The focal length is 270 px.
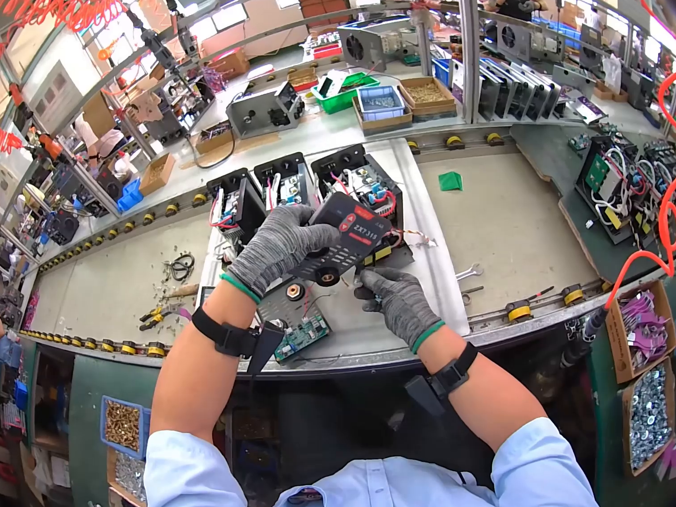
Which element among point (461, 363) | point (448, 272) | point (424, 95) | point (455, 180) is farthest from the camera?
point (424, 95)

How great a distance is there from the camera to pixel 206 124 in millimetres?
1407

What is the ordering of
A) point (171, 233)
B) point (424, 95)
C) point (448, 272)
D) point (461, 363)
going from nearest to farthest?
1. point (461, 363)
2. point (448, 272)
3. point (424, 95)
4. point (171, 233)

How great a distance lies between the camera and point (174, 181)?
3.117ft

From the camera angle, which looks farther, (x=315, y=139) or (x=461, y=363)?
(x=315, y=139)

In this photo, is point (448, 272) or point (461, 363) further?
point (448, 272)

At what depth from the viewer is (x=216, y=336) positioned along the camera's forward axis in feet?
0.918

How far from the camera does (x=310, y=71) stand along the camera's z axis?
4.629 ft

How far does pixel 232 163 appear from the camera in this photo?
90.7 cm

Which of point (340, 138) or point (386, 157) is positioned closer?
point (386, 157)

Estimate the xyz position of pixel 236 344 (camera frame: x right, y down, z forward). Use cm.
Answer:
(-11.9, 10.7, 29.5)

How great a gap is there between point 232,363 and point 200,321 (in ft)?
0.215

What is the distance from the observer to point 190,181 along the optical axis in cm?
91.6

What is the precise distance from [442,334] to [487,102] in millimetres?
797

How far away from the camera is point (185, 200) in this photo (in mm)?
918

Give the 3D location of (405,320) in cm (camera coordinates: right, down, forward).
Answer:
(9.6, 9.5, 37.2)

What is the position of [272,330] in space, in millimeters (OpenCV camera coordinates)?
(-82, 98, 329)

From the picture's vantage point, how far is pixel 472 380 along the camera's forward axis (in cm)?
29.8

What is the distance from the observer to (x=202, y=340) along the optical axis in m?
0.272

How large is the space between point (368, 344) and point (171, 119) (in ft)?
4.763

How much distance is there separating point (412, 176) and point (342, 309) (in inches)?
14.97

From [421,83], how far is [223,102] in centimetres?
122.3

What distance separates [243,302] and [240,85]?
1786 mm
